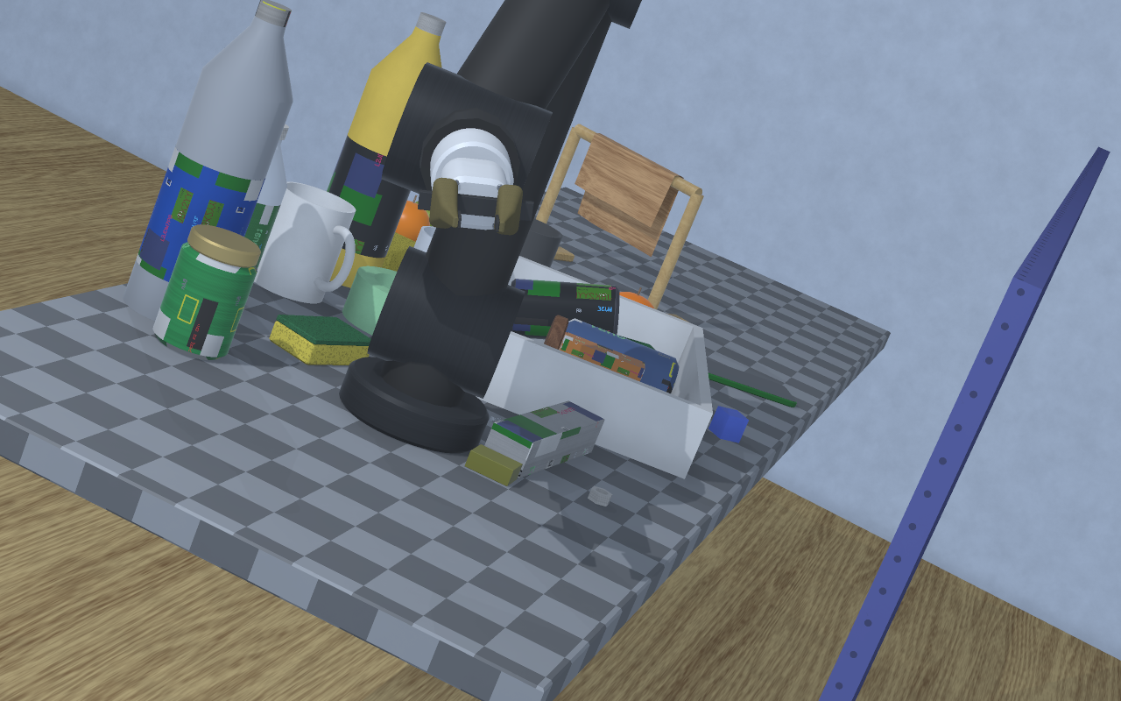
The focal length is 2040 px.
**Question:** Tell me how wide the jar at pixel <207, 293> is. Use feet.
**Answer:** ~0.2 feet.

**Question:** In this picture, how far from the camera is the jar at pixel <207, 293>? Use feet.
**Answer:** ~6.0 feet.

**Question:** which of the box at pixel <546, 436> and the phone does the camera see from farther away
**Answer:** The phone.

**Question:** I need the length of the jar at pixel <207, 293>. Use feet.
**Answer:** ~0.4 feet.

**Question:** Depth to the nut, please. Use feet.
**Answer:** ~6.2 feet.

